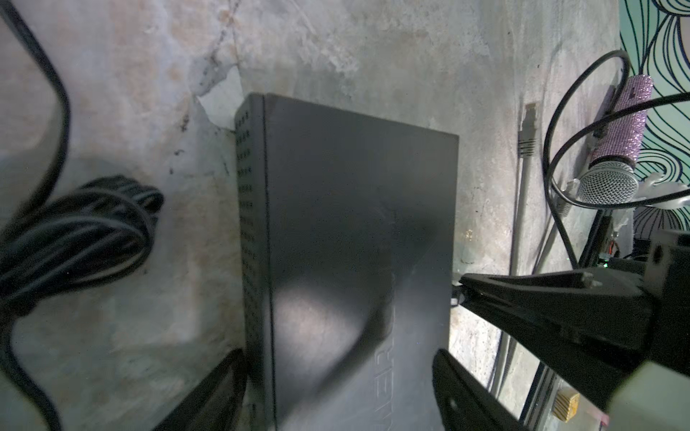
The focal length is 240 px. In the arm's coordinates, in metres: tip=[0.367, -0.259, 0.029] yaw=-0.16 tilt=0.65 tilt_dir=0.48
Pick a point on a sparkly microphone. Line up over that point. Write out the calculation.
Sparkly microphone: at (612, 156)
Spot straight below the gripper: (337, 361)
Gap right in the picture ≈ 0.401 m
Gap up in the picture ≈ 0.107 m
Picture right, in the arm's axes = (cos(yaw), sin(yaw)) = (cos(-0.16), sin(-0.16)) = (0.987, -0.159)
Picture up, in the arm's axes = (-sin(yaw), cos(yaw)) = (0.159, 0.987)
Move = gap right × picture right + gap up × picture up = 0.401 × (0.987, -0.159) + 0.107 × (0.159, 0.987) = (0.413, 0.042) m
New position = tip + move = (0.367, -0.259) + (0.413, 0.042) = (0.780, -0.217) m
Length of the move = √(0.413² + 0.042²) = 0.415 m
Lined up already (within 0.02 m)? 0.415 ≥ 0.02, so no
